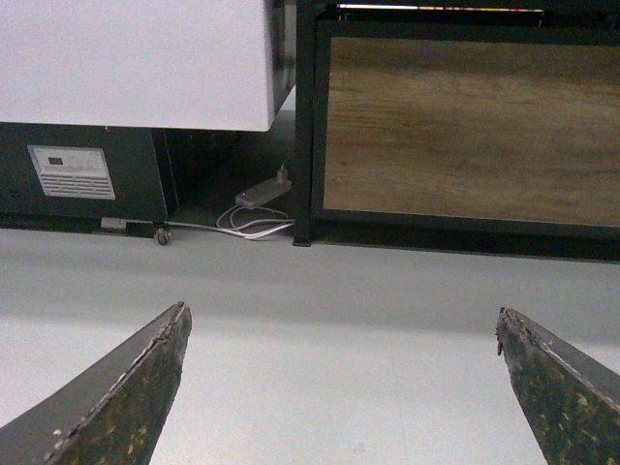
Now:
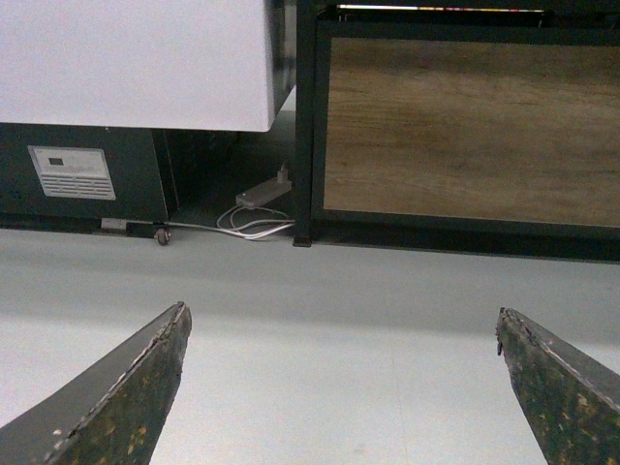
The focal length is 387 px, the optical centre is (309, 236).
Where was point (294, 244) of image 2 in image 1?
[294, 244]
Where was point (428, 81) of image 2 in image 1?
[428, 81]
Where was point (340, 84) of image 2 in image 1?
[340, 84]
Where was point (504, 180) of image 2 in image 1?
[504, 180]
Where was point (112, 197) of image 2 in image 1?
[112, 196]
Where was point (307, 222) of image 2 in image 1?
[307, 221]
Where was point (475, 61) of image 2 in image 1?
[475, 60]
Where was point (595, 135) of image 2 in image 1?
[595, 134]
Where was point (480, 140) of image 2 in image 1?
[480, 140]
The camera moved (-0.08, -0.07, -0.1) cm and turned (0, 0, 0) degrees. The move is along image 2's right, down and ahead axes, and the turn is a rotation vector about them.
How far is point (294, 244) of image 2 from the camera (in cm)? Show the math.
Same point in image 1: (294, 244)
Lens distortion: small
Corrected for the turn = (294, 244) rotated by (0, 0, 0) degrees = (294, 244)
Parallax in x = 294 − 294 = 0 px, too small to triangulate
Estimated depth ≈ 104.7 cm
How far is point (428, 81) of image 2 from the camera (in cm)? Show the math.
Same point in image 1: (428, 81)
Lens distortion: small
Corrected for the turn = (428, 81) rotated by (0, 0, 0) degrees = (428, 81)
Parallax in x = 428 − 428 = 0 px, too small to triangulate
Estimated depth ≈ 82.5 cm
